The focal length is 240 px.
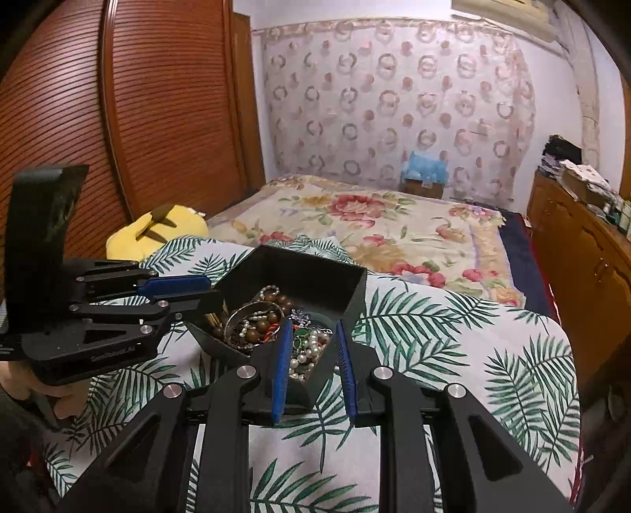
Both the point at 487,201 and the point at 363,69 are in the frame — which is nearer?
the point at 363,69

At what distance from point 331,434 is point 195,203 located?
114.3cm

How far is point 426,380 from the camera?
0.184m

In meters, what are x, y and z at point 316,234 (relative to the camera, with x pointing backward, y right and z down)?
(-0.950, 0.008, -0.125)

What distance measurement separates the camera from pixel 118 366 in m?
0.083

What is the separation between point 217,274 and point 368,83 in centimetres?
195.1

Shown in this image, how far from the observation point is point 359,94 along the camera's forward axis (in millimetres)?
1575

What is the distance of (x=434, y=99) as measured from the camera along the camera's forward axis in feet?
4.488

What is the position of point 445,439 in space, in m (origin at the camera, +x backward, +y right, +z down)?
(-0.054, 0.041, 0.054)

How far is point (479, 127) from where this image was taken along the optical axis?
4.313 ft

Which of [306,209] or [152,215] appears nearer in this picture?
[152,215]

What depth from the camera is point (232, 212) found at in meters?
1.053

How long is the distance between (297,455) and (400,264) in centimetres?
70.2

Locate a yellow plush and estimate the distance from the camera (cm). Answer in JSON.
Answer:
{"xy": [165, 229], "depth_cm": 64.4}

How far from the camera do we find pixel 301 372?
189mm

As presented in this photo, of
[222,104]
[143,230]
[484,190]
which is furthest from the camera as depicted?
[484,190]

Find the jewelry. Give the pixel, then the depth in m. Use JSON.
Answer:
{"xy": [272, 323], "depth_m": 0.224}

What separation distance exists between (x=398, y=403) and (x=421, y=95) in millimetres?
2066

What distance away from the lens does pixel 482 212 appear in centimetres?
104.6
